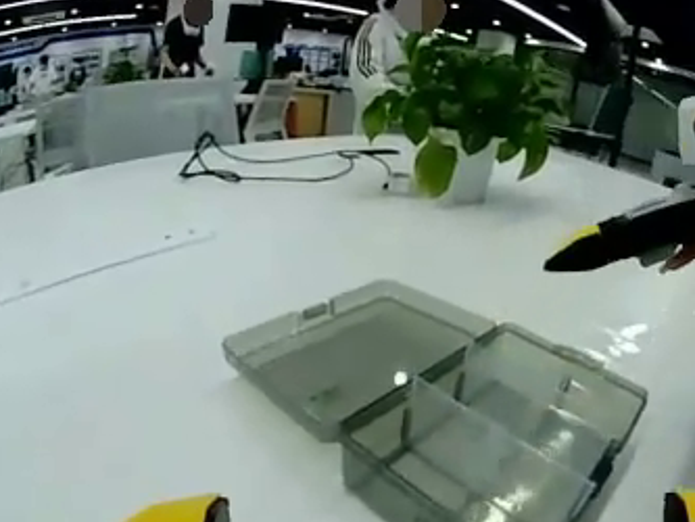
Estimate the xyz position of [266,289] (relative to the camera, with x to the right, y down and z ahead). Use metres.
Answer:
(-0.078, 0.025, 0.414)

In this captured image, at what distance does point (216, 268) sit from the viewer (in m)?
0.45

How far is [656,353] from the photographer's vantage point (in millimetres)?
334

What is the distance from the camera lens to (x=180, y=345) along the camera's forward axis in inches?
12.82

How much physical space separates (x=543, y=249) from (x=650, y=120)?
5195 millimetres

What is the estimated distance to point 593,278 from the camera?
0.49m

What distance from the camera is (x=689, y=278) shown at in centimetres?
52.0

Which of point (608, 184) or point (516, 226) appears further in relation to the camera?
point (608, 184)

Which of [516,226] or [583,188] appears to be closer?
[516,226]

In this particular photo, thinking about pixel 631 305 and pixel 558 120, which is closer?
pixel 631 305

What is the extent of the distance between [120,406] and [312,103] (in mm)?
4302

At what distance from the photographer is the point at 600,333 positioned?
0.37 m

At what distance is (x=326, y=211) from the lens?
0.64 metres

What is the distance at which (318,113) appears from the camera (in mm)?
4272

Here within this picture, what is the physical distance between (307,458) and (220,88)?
1167mm

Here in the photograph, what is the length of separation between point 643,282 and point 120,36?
6.32m

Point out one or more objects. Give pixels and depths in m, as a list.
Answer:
- box (443, 414): 0.223 m

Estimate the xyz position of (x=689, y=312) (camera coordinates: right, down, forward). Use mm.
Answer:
(416, 55, 418)
